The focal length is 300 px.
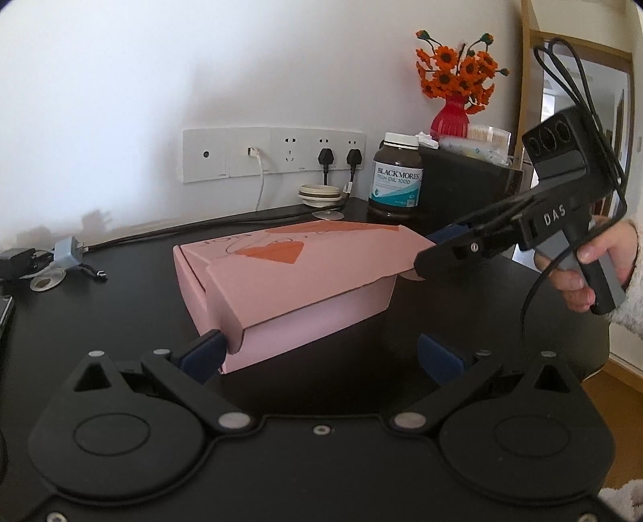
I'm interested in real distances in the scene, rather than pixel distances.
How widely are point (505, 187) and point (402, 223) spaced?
0.749 feet

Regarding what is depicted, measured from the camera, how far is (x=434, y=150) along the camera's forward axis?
0.57 metres

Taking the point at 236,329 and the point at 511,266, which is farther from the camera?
the point at 511,266

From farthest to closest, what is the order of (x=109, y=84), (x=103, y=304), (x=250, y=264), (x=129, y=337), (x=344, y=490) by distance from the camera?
(x=109, y=84)
(x=103, y=304)
(x=129, y=337)
(x=250, y=264)
(x=344, y=490)

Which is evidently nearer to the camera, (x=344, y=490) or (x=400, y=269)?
(x=344, y=490)

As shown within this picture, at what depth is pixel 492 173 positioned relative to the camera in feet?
1.56

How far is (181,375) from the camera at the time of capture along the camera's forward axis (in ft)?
0.26

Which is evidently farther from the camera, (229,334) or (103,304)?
(103,304)

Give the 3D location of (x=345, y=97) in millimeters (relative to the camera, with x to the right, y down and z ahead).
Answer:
(54, -363, 596)

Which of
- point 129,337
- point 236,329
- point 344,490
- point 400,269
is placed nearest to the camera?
point 344,490

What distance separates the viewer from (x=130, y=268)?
0.32 meters

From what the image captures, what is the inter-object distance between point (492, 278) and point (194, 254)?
1.251 feet

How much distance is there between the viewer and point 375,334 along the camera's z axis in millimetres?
261

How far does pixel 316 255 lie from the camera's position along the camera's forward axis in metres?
0.18

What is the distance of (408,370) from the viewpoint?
22.2 cm

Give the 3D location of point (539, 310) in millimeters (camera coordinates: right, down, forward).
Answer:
(281, 65, 310)

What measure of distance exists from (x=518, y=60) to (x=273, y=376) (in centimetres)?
185.7

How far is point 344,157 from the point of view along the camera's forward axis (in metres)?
0.65

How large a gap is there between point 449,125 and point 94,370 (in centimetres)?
82.0

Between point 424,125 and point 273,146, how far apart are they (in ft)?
1.68

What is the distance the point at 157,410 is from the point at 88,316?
0.26 m

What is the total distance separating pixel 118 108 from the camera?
1.096 feet

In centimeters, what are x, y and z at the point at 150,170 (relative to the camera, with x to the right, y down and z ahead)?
(-27.4, -14.6, 40.9)
